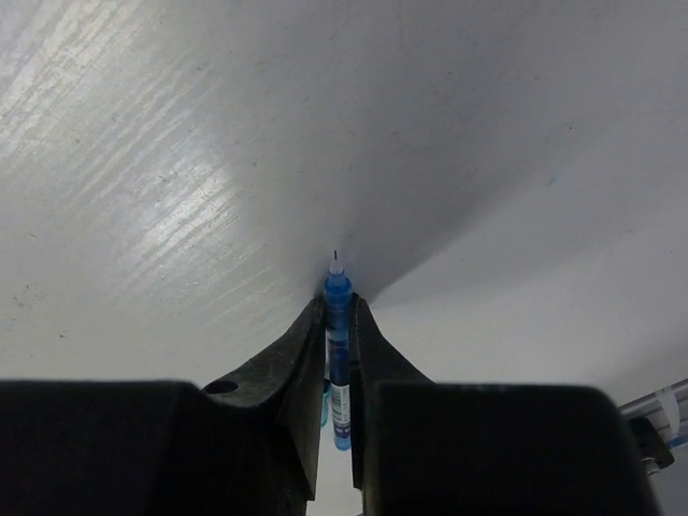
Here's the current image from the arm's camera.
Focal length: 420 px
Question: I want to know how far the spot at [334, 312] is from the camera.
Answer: About 0.142 meters.

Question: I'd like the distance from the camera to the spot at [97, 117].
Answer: About 0.099 meters.

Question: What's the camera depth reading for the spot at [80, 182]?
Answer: About 0.109 meters.

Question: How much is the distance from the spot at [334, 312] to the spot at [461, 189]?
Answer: About 0.057 meters.

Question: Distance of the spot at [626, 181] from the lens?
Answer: About 0.131 meters.

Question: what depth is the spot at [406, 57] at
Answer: About 0.099 meters.

